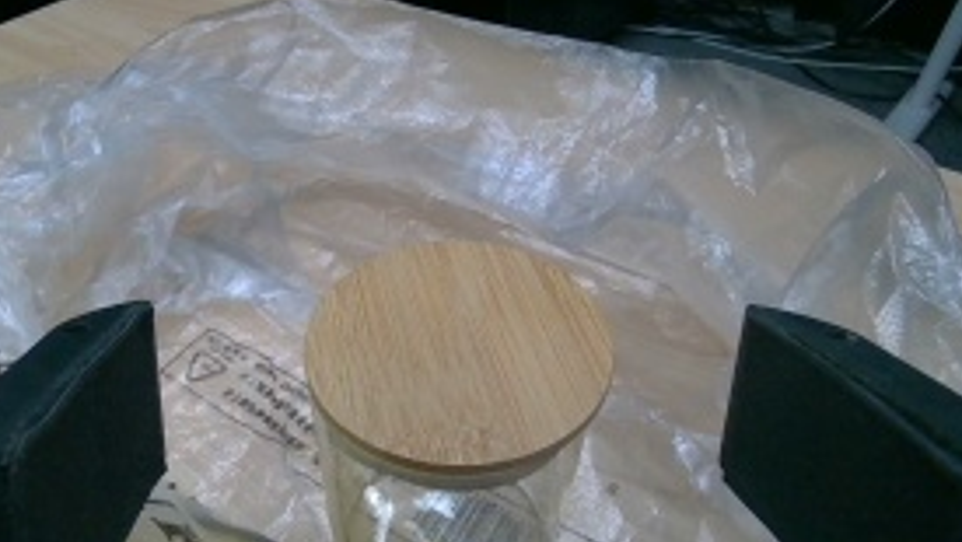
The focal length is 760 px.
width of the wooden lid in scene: 2.5 inches
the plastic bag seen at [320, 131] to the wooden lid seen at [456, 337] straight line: 5.3 inches
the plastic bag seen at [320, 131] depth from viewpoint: 10.9 inches
